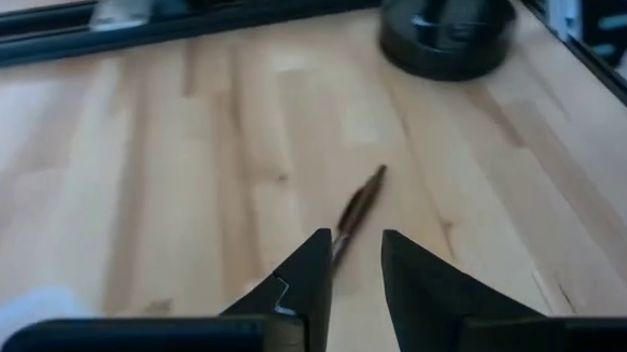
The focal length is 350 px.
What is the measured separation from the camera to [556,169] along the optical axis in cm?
24.7

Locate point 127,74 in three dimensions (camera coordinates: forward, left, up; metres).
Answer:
(0.347, 0.181, 0.099)

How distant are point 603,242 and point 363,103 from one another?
0.197 meters

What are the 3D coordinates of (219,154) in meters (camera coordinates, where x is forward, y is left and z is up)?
(0.279, 0.074, 0.017)

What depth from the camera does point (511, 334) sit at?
0.135 feet

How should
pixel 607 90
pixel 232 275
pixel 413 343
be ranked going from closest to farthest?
1. pixel 413 343
2. pixel 232 275
3. pixel 607 90

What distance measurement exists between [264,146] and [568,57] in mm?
294

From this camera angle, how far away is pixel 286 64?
0.339 metres

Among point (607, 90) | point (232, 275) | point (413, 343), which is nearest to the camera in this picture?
point (413, 343)

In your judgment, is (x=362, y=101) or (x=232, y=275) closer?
(x=232, y=275)

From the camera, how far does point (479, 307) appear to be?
5.9 cm

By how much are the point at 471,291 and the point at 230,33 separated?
1.233 feet

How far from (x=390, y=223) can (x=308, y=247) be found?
15.2 centimetres

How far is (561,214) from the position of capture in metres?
0.226

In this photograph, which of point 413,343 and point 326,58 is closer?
point 413,343

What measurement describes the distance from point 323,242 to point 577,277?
0.195 m

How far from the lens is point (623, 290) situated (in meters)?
0.195

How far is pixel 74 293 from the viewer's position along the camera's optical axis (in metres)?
0.221

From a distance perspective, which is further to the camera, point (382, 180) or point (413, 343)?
point (382, 180)

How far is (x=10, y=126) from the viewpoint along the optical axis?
1.037 feet

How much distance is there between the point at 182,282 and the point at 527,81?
32.3 cm

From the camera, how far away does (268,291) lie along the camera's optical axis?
66 mm

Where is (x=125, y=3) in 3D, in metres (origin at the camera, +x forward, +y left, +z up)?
(0.369, 0.195, 0.179)
